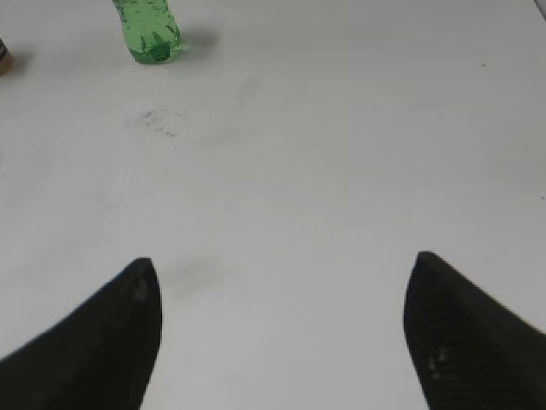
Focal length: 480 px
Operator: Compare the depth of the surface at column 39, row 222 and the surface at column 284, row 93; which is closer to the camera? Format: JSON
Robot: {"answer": "surface at column 39, row 222"}
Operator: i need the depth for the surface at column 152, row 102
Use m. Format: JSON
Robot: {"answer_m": 0.502}
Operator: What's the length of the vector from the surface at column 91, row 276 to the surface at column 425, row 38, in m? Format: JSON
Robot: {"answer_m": 0.416}
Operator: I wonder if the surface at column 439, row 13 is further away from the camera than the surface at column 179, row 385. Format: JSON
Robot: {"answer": true}
